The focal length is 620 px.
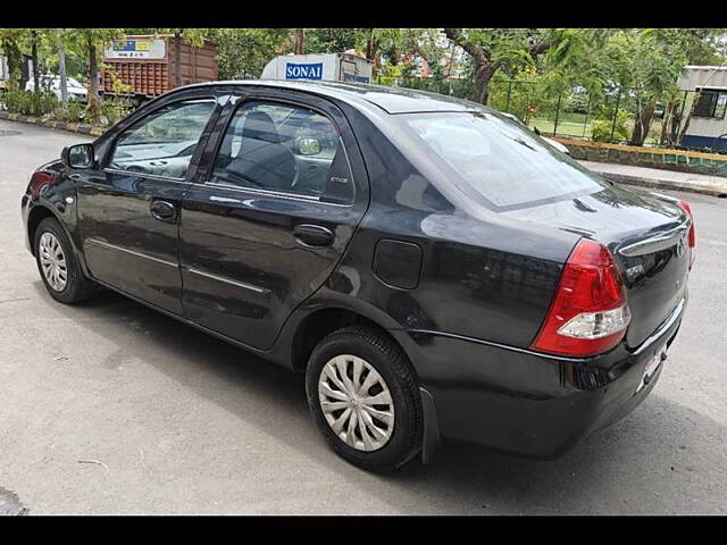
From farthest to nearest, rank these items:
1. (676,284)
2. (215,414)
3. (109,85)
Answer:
(109,85) > (215,414) > (676,284)

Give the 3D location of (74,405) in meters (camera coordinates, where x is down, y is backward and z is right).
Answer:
(0.69, -3.18, -1.49)

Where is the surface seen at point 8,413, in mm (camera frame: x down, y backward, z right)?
(706, -3074, -1772)

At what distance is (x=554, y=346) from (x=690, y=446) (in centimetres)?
142

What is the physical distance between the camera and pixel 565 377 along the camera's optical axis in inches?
85.0

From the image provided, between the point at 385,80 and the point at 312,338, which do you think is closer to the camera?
the point at 312,338

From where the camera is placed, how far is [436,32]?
1912 cm

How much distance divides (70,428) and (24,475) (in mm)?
371

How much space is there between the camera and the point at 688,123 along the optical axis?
19016 millimetres

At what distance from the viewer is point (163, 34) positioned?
60.5 ft

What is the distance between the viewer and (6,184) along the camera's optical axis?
9.04m

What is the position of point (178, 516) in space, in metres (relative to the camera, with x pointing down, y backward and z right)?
(0.96, -2.42, -0.73)

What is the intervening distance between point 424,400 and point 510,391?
368 mm

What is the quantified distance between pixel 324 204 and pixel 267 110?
0.74 meters

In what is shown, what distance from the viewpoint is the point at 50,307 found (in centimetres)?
445

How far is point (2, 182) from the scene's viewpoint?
9.22m

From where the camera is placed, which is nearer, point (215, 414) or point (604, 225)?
point (604, 225)

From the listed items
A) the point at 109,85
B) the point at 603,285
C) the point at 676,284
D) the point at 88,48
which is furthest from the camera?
the point at 109,85

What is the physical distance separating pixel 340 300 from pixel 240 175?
3.18ft

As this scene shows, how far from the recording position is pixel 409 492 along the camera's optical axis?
8.59ft

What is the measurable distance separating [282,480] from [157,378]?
1219 millimetres

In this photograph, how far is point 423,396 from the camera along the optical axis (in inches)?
97.0

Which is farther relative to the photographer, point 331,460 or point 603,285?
point 331,460
